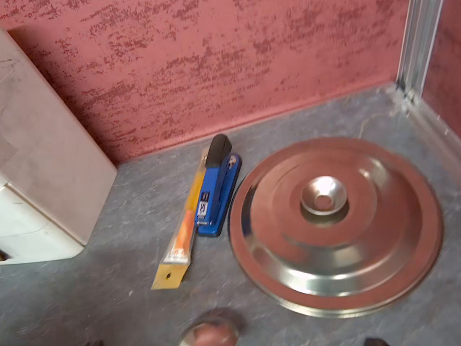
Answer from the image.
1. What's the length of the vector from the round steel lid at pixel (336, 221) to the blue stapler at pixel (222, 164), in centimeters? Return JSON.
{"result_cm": 17.9}
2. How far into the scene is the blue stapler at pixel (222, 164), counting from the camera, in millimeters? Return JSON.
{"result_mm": 415}
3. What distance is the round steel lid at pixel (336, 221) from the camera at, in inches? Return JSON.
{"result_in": 13.4}
